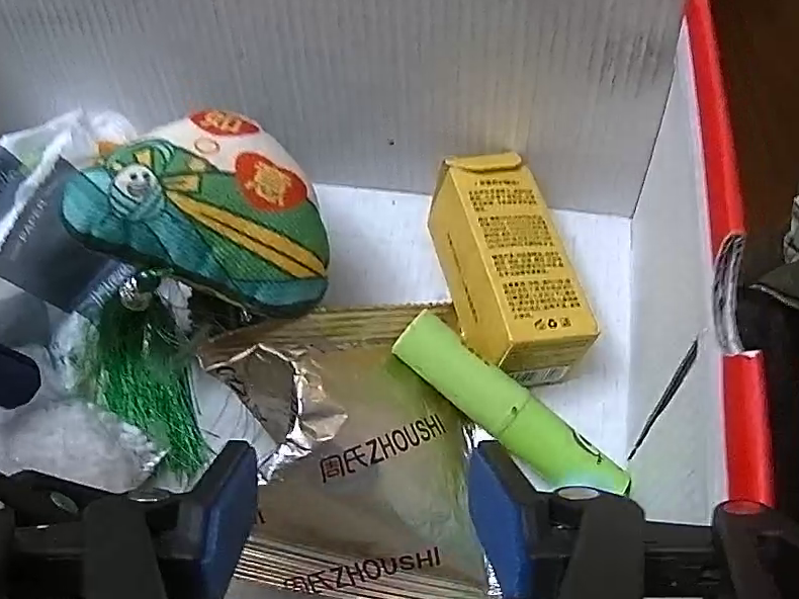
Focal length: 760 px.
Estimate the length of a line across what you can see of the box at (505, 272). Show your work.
True size: about 8.1 cm
Edges: (457, 157), (551, 382)
Apparent size = sqrt((551 - 457)^2 + (382 - 157)^2) = 244 px
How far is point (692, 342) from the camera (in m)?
0.165
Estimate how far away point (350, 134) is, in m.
0.275
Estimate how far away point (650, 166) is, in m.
0.252
